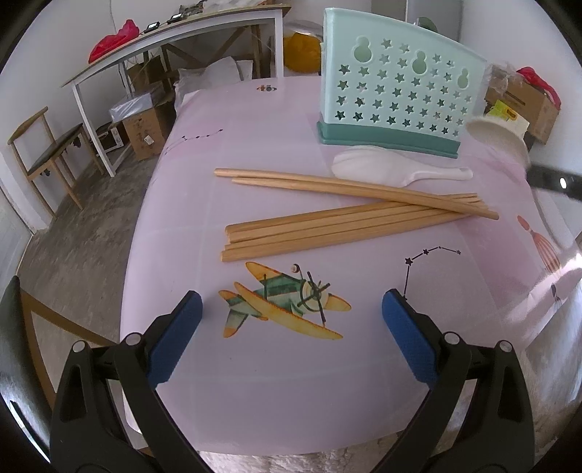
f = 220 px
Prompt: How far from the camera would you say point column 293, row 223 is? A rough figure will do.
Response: Relative to the camera, point column 293, row 223 sits at a depth of 15 cm.

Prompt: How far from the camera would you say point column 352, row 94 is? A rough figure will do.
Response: Relative to the camera, point column 352, row 94 sits at a depth of 19 cm.

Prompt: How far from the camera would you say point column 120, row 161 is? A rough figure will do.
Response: Relative to the camera, point column 120, row 161 sits at a depth of 112 cm.

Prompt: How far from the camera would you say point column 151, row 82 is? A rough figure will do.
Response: Relative to the camera, point column 151, row 82 sits at a depth of 119 cm.

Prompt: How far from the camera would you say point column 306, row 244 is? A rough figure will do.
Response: Relative to the camera, point column 306, row 244 sits at a depth of 14 cm.

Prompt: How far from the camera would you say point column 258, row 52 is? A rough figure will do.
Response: Relative to the camera, point column 258, row 52 sits at a depth of 125 cm.

